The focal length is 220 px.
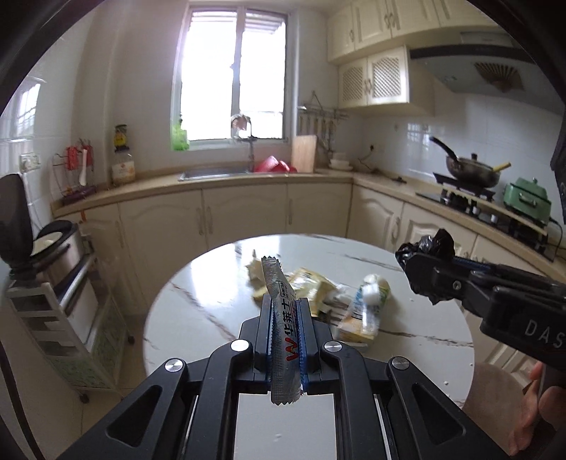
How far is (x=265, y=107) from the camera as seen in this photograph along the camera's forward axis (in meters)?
1.566

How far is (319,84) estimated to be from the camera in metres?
1.495

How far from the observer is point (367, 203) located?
1270 mm

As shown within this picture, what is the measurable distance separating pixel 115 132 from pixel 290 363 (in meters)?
1.679

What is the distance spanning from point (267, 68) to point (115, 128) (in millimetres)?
1251

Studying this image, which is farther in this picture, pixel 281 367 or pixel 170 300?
pixel 170 300

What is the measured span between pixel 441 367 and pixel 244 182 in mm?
988

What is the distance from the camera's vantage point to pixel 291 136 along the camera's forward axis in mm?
1690

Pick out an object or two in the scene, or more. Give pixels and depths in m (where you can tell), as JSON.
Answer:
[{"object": "pan", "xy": [471, 170]}, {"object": "black bag", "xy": [435, 244]}, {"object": "white rack", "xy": [64, 318]}, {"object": "yellow pouch", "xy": [308, 283]}, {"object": "round white marble table", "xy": [198, 318]}, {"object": "silver snack wrapper", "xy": [281, 318], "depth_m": 0.101}]

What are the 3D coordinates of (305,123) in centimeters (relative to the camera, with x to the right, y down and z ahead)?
(15.5, -95.5, 159.6)

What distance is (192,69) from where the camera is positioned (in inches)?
48.53

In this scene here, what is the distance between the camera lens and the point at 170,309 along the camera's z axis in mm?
392

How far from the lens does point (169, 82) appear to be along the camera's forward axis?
1.108 meters

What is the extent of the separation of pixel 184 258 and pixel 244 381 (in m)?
1.087

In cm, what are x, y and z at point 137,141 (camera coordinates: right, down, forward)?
(-101.0, -70.4, 118.2)

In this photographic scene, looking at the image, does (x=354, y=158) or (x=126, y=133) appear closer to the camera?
(x=126, y=133)

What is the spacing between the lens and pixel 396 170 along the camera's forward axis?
167.9 cm

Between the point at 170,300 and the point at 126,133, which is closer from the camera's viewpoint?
the point at 170,300
